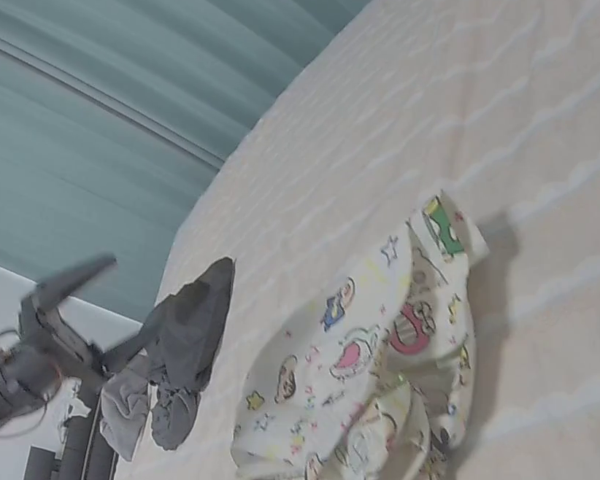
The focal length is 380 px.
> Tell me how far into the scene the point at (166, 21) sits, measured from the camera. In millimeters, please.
about 1496 millimeters
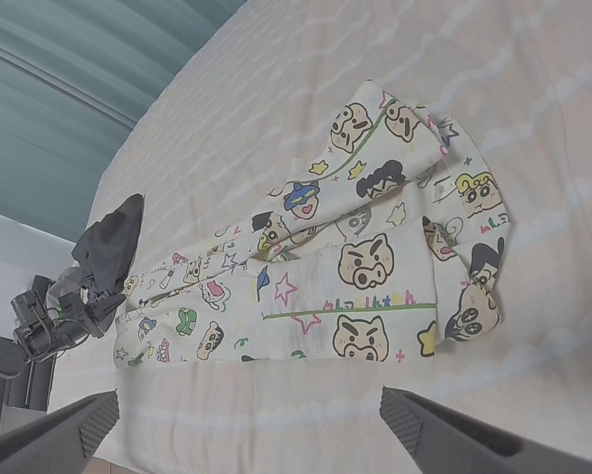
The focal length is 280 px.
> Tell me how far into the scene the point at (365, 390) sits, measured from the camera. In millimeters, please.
about 205 millimeters
